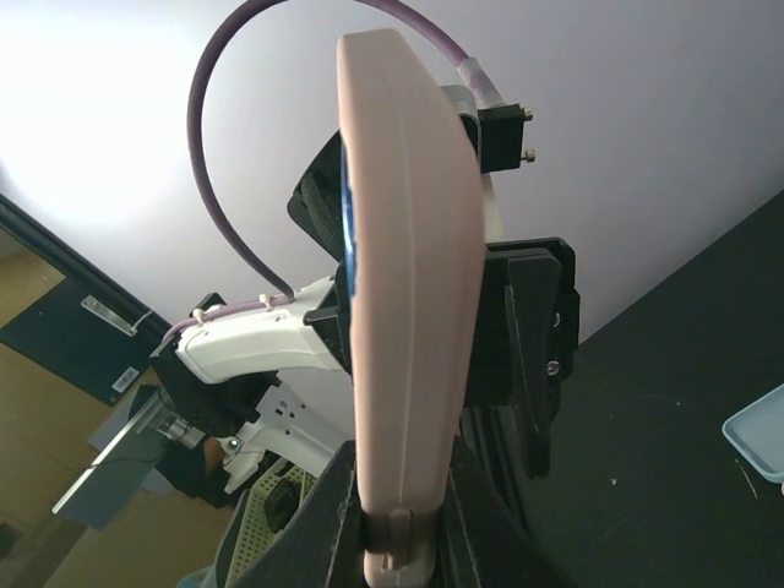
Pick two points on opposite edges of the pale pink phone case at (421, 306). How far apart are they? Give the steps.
Physical span ~ 1.3 cm
Edge pixels: (351, 310), (477, 304)
Span in pixels = sqrt((477 - 351)**2 + (310 - 304)**2) = 126 px
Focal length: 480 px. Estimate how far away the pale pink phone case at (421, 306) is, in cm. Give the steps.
Depth = focal length * physical span / span in pixels = 480 * 1.3 / 126 = 5.0 cm
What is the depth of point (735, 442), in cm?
44.0
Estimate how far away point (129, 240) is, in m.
0.762
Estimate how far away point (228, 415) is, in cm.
47.6
